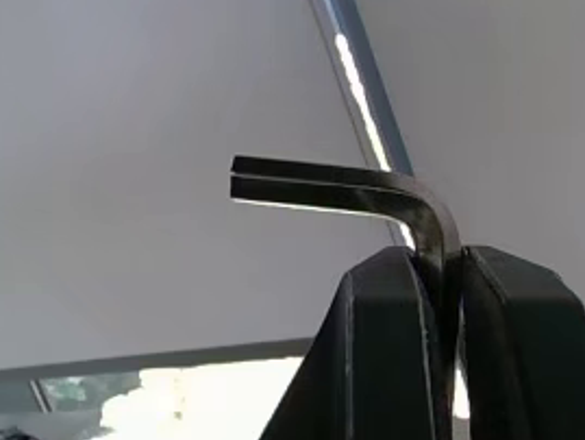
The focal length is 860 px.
Query: For the log: distance between the spot at (481, 356) and the key located at (344, 186) (m)?
Result: About 0.033m.
Query: Give me the depth of the spot at (481, 356). Report lengths in m.
Result: About 0.078m.
Query: Find the depth of the key located at (344, 186). Report lengths in m.
Result: About 0.105m.
Query: The spot at (501, 390) and the spot at (520, 20): distance (m)?
Result: About 0.669m.
Query: Compute the depth of the spot at (431, 414) in camera coordinates. Report lengths in m.
Result: About 0.068m.
Query: Between the spot at (235, 49) and the spot at (396, 356), how far is it (m)?
Result: About 0.828m.
Query: Work out how far the spot at (396, 356) is from the camera's viewpoint. Report lengths in m.
Result: About 0.073m.
Query: Are the camera and the spot at (520, 20) separated by more than 0.4m? Answer yes or no.
Result: Yes.
